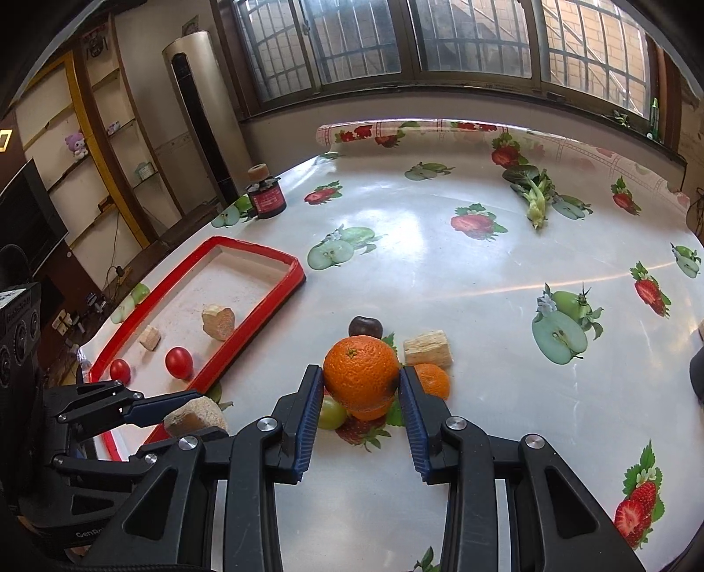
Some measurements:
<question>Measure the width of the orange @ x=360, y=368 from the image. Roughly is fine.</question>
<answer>Just about 3 cm.</answer>
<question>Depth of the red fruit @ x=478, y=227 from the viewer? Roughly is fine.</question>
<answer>31 cm.</answer>
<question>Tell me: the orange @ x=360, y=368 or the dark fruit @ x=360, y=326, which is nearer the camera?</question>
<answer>That's the orange.</answer>
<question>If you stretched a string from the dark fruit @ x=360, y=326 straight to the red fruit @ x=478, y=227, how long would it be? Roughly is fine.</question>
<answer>About 21 cm.</answer>
